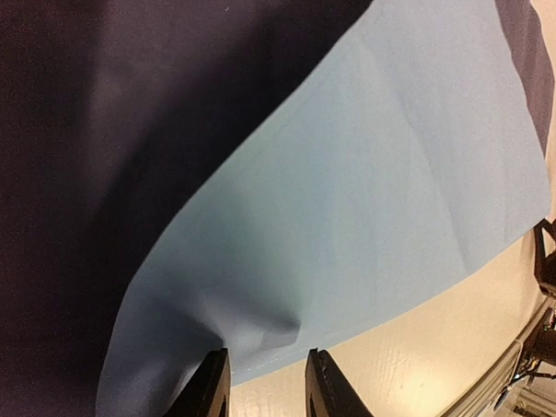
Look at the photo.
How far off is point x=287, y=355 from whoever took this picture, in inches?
5 inches
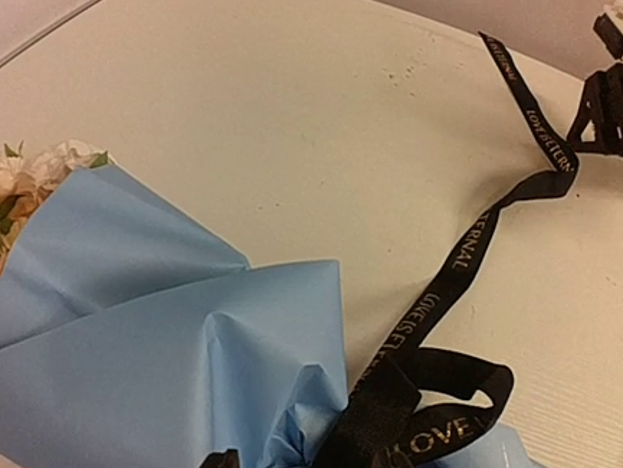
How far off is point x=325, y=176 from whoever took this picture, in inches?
15 inches
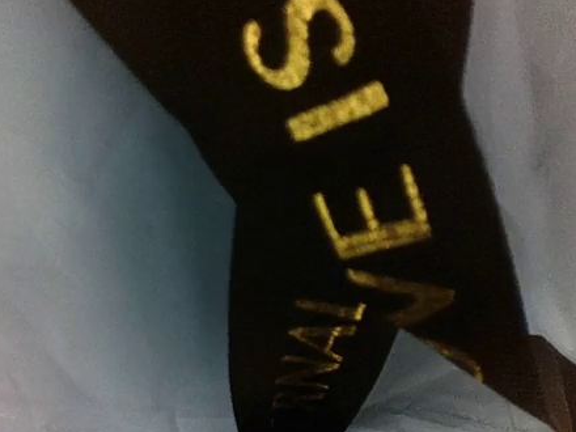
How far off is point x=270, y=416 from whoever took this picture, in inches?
4 inches
